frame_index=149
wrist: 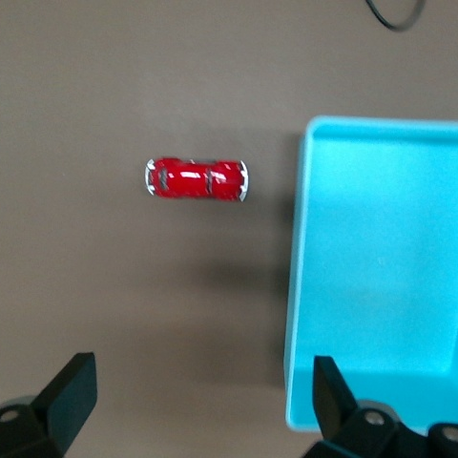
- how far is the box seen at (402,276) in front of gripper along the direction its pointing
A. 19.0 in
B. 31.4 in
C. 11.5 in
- C.
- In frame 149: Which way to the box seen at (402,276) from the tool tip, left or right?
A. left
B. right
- B.
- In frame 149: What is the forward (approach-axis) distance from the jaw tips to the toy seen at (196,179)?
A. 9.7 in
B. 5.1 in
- A.
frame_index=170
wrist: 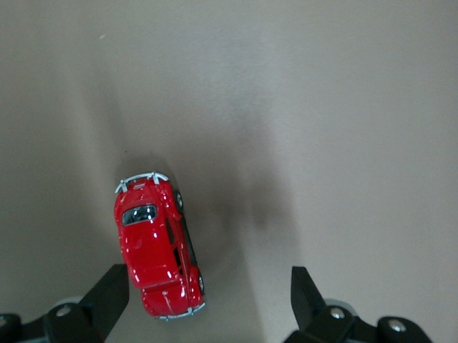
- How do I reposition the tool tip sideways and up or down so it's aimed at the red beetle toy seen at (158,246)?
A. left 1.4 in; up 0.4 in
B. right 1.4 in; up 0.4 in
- A.
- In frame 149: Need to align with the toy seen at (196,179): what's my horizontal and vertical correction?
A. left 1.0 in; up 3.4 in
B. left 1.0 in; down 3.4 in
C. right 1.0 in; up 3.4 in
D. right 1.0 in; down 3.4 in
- A.
